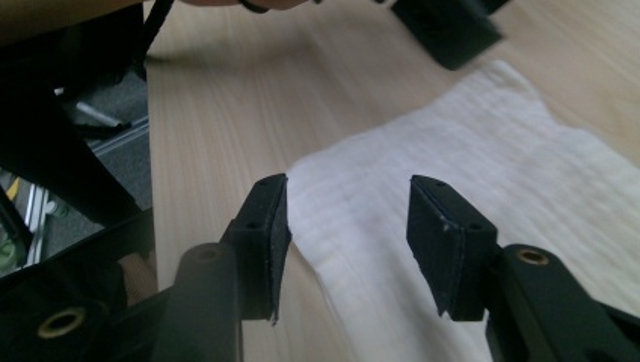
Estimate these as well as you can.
the spot at (136, 124) z-depth: 1.322 meters
the spot at (278, 183) camera depth: 0.098 meters
nearest to cam (the spot at (177, 208)|the spot at (347, 279)): the spot at (347, 279)
estimated depth of the spot at (562, 225): 0.139 meters
farther from viewpoint the spot at (89, 272) vs the spot at (192, 77): the spot at (89, 272)
